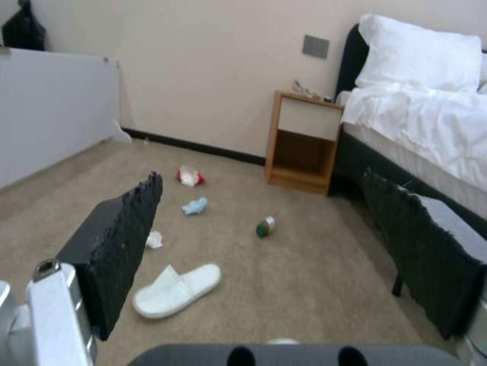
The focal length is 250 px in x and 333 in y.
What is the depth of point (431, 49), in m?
1.47
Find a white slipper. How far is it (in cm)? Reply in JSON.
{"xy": [173, 291], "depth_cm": 70.0}
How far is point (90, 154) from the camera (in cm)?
147.1
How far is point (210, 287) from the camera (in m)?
0.76
